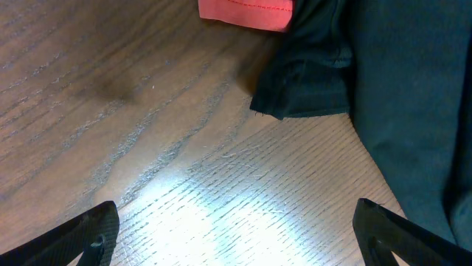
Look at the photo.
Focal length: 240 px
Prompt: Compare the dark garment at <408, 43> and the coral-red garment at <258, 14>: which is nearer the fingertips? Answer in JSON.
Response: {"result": "coral-red garment"}

